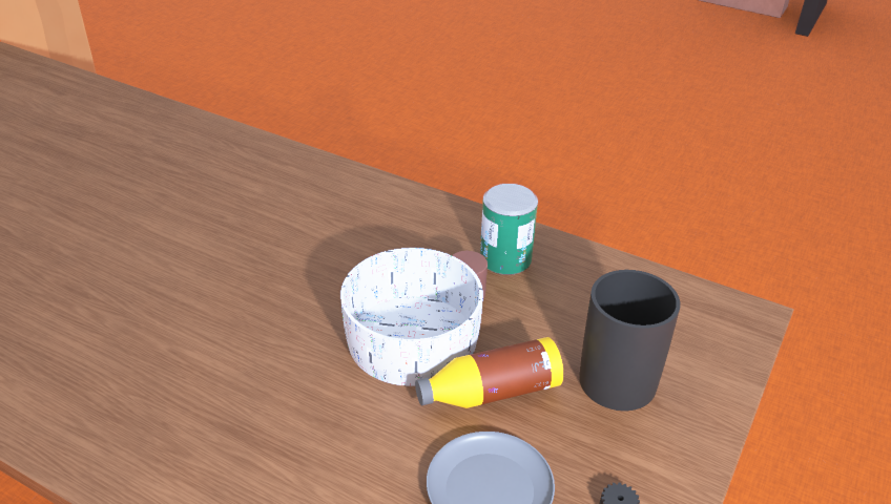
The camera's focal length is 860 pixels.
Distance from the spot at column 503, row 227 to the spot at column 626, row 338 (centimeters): 27.4 centimetres
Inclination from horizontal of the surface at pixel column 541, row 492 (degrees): 22°
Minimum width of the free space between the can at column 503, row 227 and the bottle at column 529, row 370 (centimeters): 16.6 centimetres
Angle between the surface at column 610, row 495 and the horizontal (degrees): 0°
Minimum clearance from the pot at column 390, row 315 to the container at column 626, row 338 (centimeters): 12.7 centimetres
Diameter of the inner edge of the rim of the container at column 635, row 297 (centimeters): 9.0 centimetres
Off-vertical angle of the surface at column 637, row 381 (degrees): 1°
